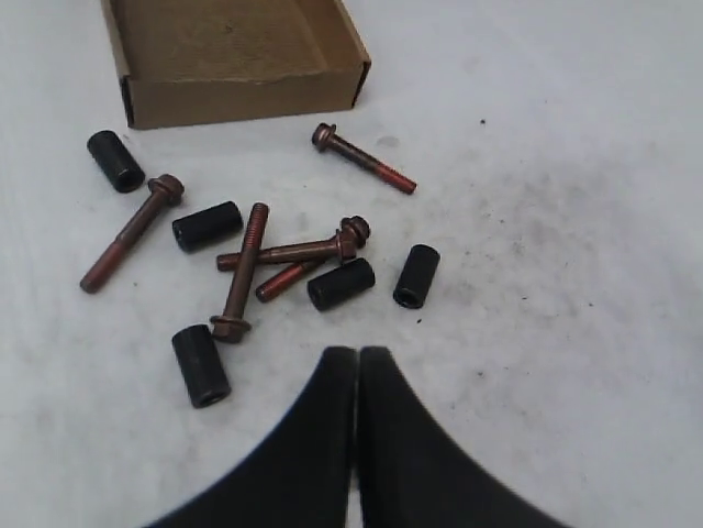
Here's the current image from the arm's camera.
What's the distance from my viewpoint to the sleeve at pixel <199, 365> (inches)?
9.6 inches
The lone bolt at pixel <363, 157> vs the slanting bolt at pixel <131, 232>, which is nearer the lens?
the slanting bolt
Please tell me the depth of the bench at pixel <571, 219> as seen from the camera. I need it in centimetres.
36.1 centimetres
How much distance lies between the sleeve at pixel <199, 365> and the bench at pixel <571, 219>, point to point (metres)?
0.253 metres
